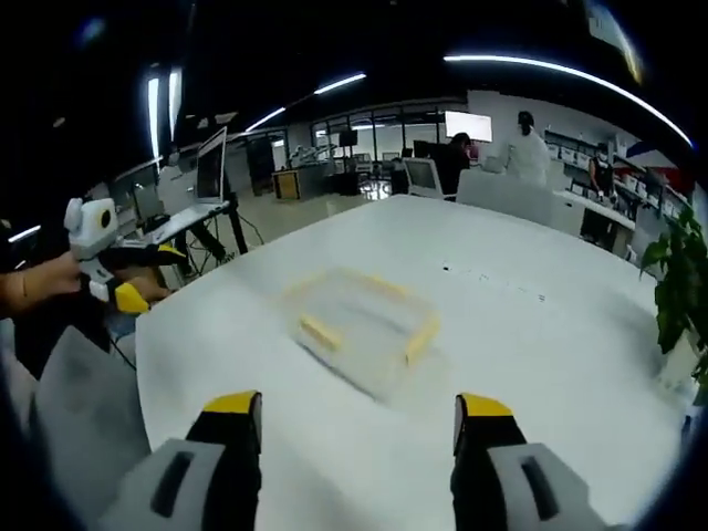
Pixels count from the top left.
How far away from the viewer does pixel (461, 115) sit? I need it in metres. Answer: 2.001
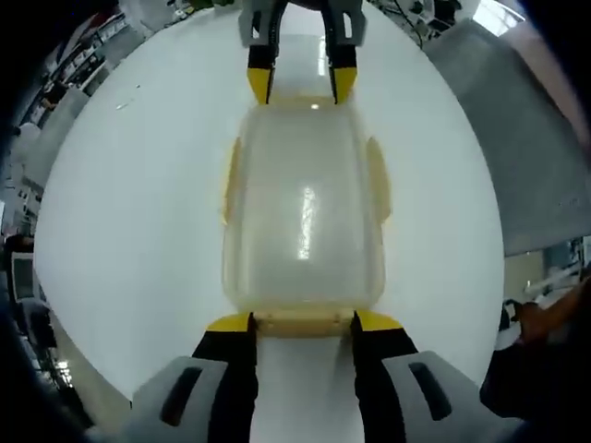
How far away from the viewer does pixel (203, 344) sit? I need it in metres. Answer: 0.066
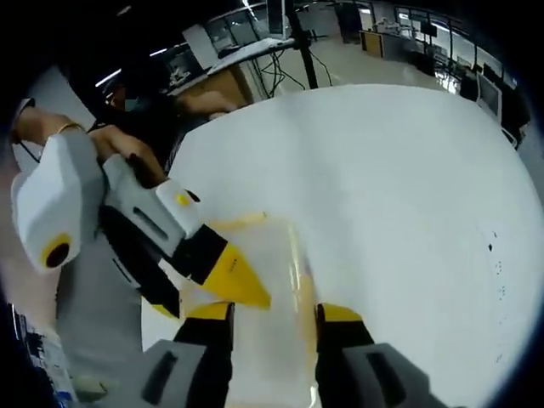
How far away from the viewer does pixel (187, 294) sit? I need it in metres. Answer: 0.215
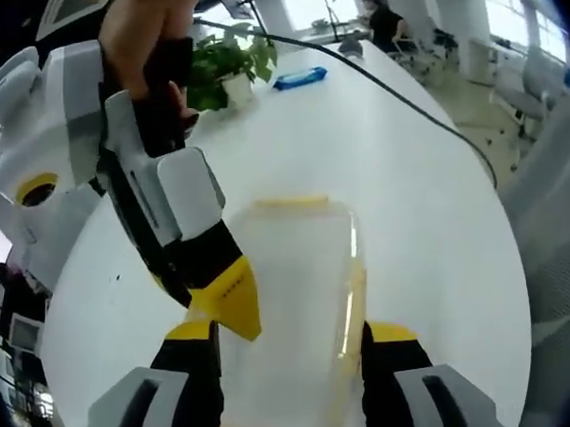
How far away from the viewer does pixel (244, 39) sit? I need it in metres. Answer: 0.497
